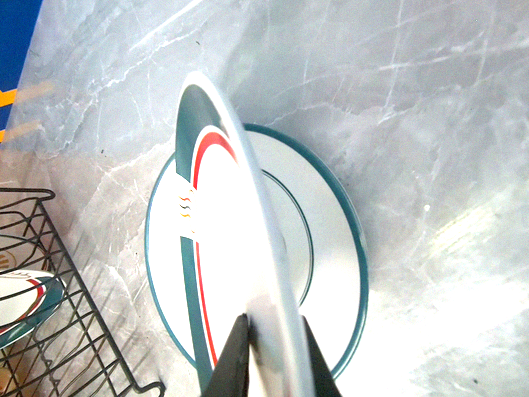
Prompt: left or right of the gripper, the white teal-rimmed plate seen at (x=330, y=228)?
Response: Right.

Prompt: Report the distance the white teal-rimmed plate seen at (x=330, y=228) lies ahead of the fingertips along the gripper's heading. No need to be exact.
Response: 0.05 m.

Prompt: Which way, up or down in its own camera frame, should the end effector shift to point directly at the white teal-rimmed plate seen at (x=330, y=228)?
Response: Up.

